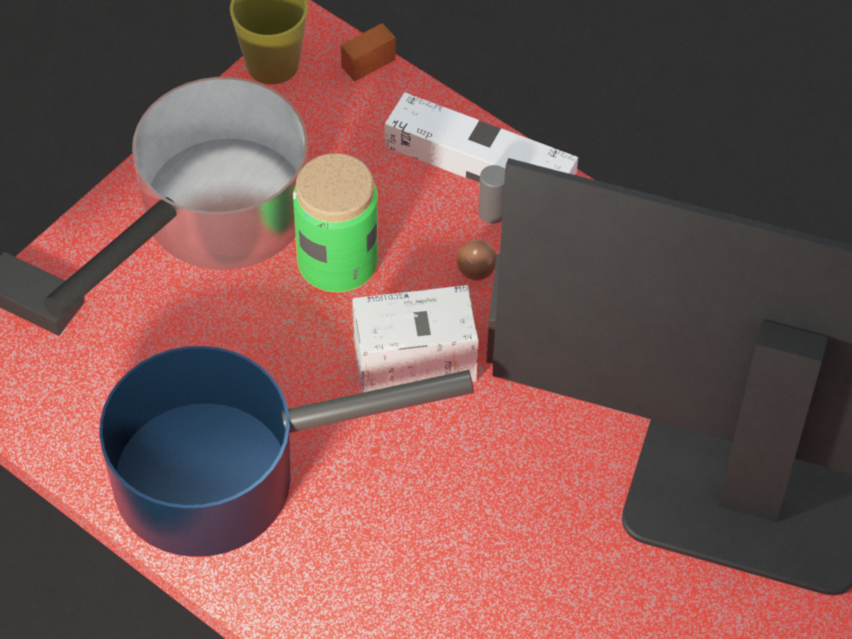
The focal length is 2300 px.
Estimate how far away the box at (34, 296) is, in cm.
225.6
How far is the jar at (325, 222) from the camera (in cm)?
216.1
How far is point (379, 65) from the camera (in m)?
2.407
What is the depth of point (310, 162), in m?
2.177
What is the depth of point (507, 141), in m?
2.308
